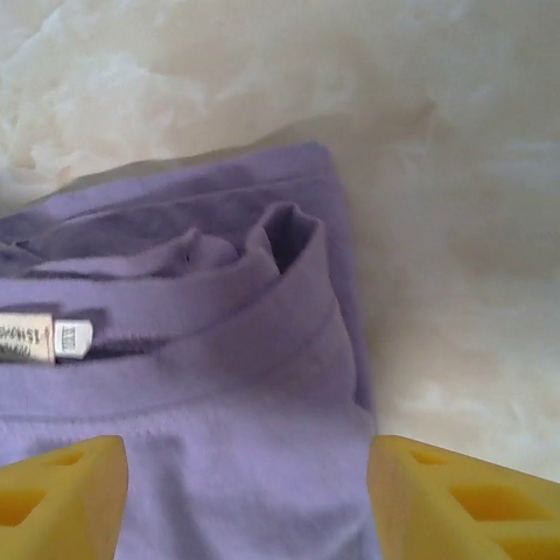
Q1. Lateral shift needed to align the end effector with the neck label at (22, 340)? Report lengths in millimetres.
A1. left 68

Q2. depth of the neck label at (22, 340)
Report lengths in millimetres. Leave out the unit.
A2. 138

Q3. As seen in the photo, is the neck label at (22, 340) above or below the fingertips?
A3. above

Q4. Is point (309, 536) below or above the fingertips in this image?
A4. below

